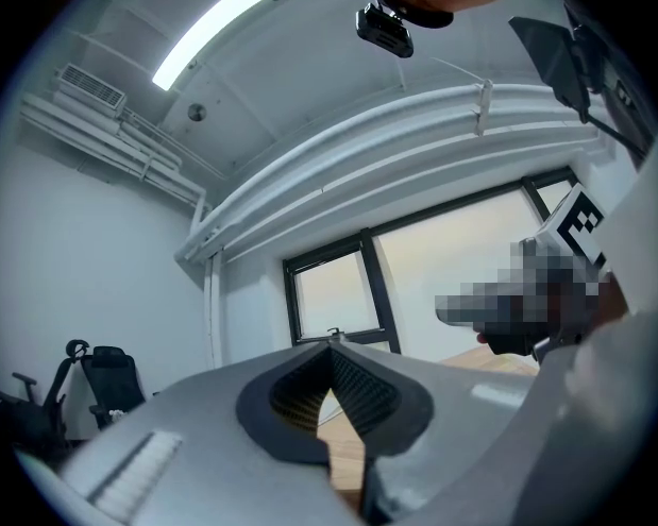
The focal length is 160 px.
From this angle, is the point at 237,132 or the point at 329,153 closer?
the point at 329,153

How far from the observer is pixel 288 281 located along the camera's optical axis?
64.37 inches

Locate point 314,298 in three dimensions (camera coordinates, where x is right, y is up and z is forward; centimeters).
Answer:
(-14.5, -34.3, 154.1)

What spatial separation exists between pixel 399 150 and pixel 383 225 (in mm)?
628

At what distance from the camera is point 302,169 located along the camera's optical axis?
1.025 m

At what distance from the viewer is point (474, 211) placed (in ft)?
3.402

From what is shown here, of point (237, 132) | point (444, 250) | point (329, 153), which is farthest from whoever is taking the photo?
point (237, 132)

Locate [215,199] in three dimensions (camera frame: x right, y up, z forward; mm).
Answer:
(-1645, 927, 1954)

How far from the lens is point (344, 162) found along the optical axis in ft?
3.051

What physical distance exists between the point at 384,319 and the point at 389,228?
752 mm

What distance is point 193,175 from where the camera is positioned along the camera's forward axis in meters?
1.638

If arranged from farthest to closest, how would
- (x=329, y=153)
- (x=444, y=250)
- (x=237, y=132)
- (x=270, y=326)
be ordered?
(x=237, y=132)
(x=270, y=326)
(x=444, y=250)
(x=329, y=153)

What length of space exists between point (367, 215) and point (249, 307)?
1392 millimetres

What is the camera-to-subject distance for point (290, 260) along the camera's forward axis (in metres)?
1.701

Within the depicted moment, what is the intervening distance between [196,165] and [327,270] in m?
2.206

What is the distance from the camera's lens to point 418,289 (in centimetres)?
113.5

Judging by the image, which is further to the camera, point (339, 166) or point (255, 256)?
point (255, 256)

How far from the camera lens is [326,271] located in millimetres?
1535

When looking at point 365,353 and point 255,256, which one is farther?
point 255,256

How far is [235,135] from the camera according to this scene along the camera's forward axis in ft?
4.994

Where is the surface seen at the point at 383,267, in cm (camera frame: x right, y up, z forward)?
(45.2, -3.6, 130.2)

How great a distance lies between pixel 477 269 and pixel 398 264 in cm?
63.2

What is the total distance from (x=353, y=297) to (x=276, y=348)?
0.803 metres
